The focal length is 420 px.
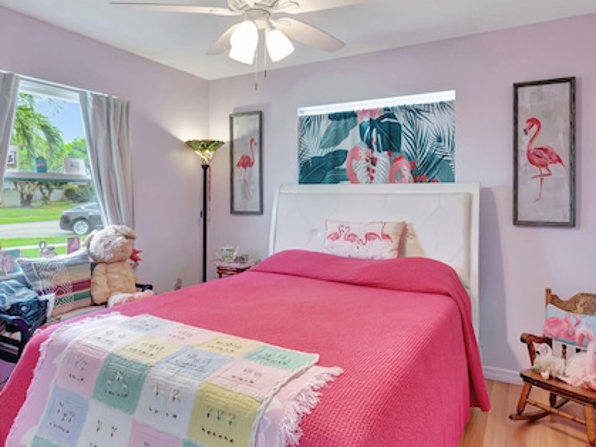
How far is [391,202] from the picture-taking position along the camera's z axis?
10.4ft

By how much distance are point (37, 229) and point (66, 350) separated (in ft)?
5.96

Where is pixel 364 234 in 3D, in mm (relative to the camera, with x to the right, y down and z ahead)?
(483, 77, 3041)

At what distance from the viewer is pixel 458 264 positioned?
2.86m

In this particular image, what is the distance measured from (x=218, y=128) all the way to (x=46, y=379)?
3052 millimetres

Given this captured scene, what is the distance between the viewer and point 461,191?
2963 millimetres

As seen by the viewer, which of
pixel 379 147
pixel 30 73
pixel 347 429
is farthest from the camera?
pixel 379 147

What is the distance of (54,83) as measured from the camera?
287cm

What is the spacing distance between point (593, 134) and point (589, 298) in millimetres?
1043

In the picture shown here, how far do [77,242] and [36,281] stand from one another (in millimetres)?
605

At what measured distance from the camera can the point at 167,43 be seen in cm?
317

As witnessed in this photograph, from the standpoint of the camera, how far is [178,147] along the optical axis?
3.93 metres

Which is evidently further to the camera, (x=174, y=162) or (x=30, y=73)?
(x=174, y=162)

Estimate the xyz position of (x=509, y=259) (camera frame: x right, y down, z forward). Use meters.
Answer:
(1.49, 0.26, 2.97)

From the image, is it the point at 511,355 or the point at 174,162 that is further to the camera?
the point at 174,162

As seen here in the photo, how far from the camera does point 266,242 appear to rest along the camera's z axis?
398 centimetres

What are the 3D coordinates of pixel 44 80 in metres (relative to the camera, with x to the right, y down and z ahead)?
(-1.72, -0.97, 2.81)

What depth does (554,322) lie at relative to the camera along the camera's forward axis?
8.30 feet

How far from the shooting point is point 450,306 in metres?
2.22

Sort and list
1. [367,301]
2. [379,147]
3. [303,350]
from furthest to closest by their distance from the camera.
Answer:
[379,147] > [367,301] > [303,350]

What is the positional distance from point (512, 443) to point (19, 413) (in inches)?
93.3

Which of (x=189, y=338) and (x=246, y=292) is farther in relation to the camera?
(x=246, y=292)

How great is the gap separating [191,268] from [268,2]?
2.80 metres
